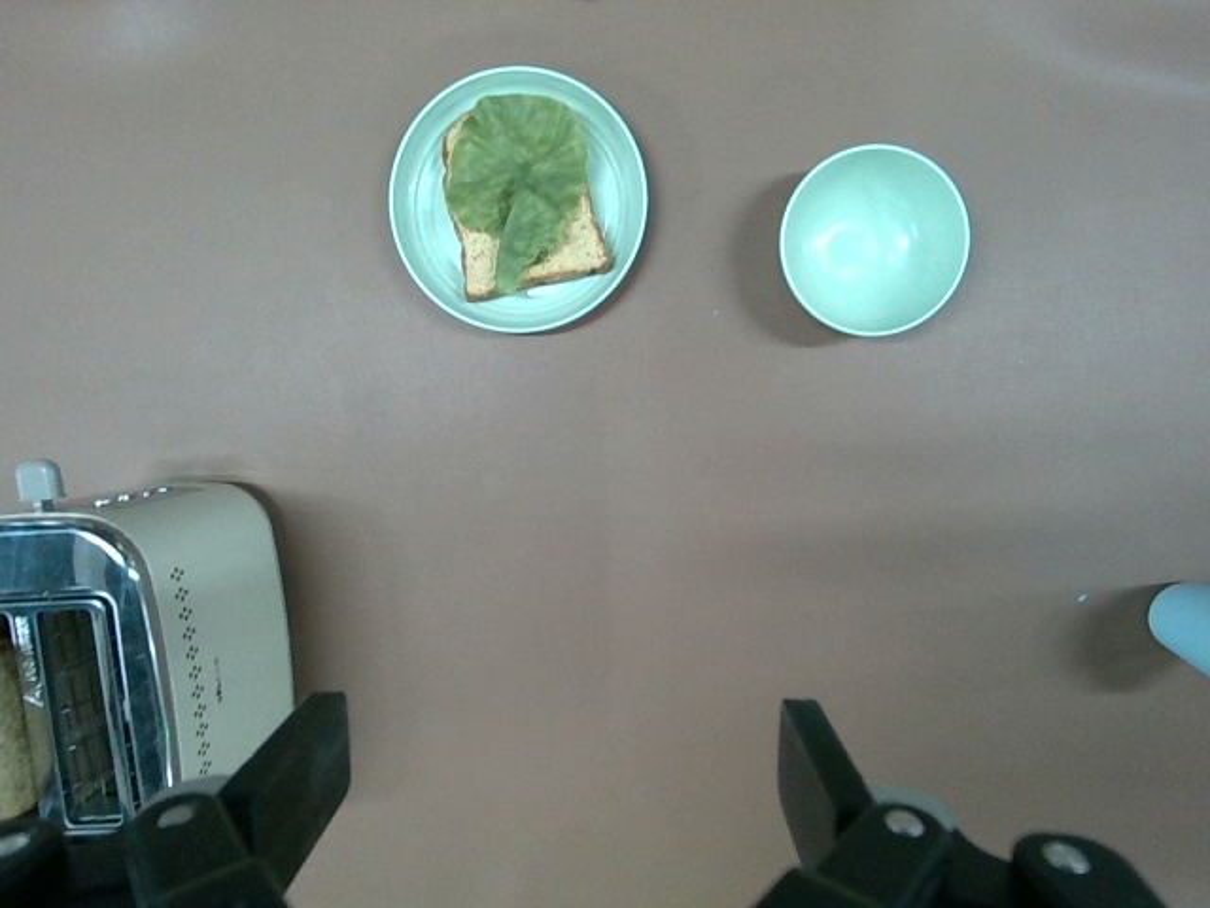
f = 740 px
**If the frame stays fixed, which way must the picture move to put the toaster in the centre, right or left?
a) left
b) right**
b

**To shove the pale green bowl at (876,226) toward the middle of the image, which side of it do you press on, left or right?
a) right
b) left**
a

